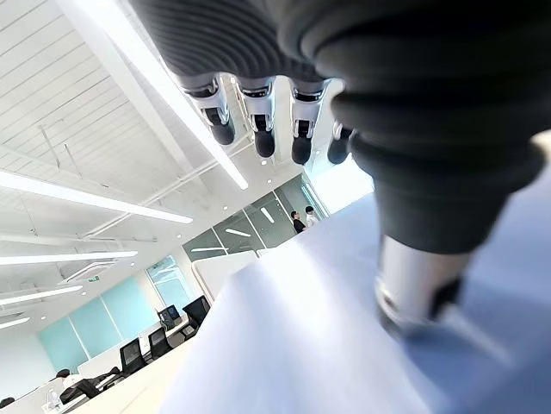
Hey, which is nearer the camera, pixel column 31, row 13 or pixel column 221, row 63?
pixel column 221, row 63
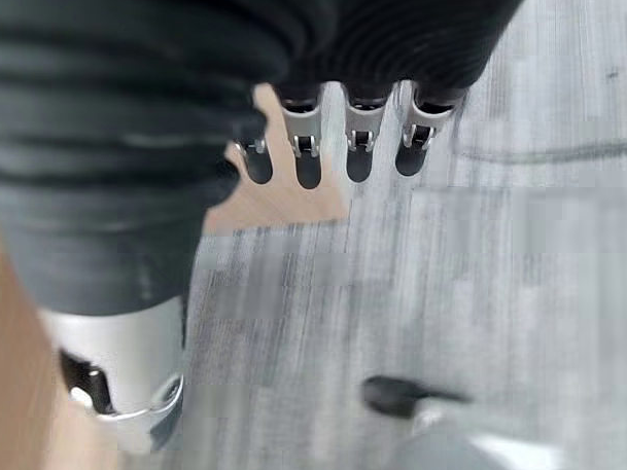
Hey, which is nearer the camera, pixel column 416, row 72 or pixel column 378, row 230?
pixel column 416, row 72
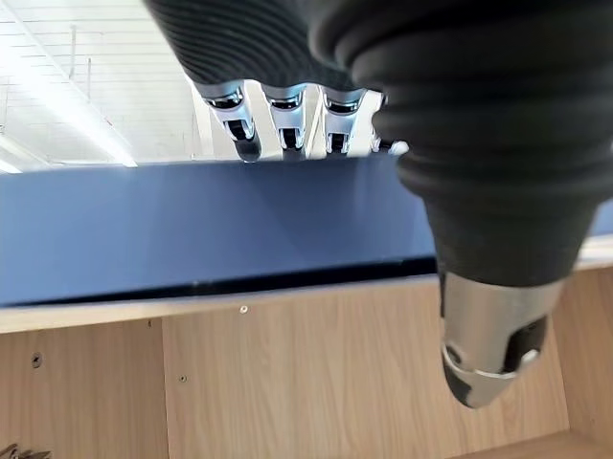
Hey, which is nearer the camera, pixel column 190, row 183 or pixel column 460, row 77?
pixel column 460, row 77
